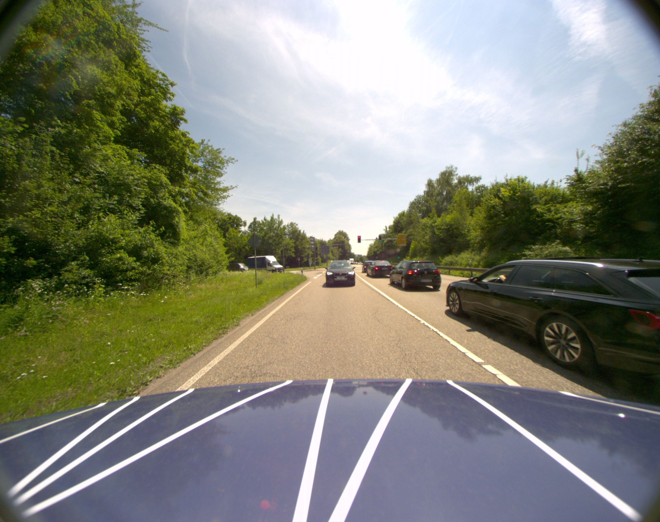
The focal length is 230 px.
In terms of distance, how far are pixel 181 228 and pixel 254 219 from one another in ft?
238

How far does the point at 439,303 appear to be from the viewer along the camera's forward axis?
8534 millimetres

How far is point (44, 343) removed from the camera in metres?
4.48

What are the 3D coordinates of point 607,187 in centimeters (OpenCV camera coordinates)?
(1325, -364, 1111)

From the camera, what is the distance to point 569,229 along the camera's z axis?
14967 millimetres

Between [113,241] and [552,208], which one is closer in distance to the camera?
[113,241]

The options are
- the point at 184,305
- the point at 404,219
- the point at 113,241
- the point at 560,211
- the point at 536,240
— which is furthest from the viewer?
the point at 404,219

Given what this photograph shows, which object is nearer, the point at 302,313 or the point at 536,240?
the point at 302,313

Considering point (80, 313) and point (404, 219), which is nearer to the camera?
point (80, 313)

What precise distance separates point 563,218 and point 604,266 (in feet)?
15.9

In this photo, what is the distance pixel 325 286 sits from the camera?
15.4 m

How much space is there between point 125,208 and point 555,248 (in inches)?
923

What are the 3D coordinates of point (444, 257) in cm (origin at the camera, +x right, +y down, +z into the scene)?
(1492, -75, 3047)

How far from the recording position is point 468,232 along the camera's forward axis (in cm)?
2879

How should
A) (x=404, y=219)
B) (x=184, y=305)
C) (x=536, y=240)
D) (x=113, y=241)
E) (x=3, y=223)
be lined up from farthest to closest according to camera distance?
1. (x=404, y=219)
2. (x=536, y=240)
3. (x=184, y=305)
4. (x=113, y=241)
5. (x=3, y=223)

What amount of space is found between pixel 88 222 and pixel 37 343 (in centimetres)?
429

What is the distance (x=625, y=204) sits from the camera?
11514 millimetres

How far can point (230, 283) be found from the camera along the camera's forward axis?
1422 centimetres

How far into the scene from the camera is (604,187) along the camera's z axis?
37.4ft

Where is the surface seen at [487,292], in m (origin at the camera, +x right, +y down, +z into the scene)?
(3.43, 0.63, 5.08)

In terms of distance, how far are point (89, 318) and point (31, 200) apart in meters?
3.20

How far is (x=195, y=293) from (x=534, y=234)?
75.0 feet

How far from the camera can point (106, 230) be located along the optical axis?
697 centimetres
